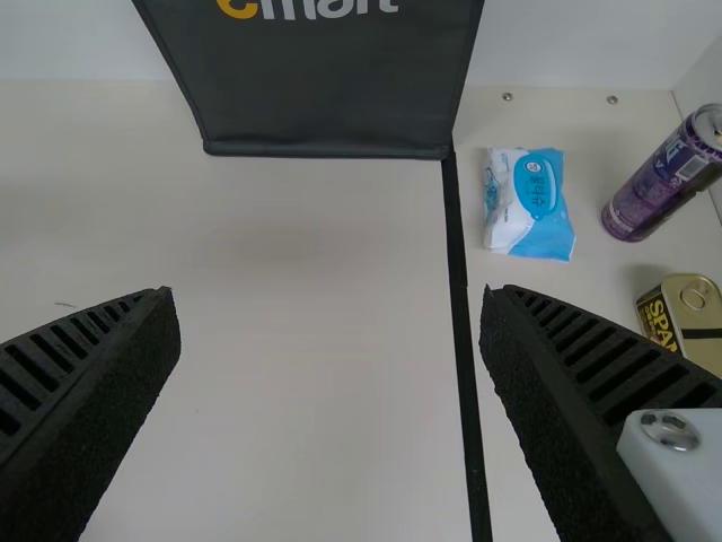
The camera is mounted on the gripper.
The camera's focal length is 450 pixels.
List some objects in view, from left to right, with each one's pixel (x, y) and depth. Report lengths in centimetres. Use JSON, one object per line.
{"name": "black emart bag", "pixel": [315, 78], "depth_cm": 43.1}
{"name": "blue wet wipes pack", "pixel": [527, 216], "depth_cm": 44.7}
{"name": "spam can", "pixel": [683, 314], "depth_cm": 41.4}
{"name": "purple beverage can", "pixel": [689, 160], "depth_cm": 38.0}

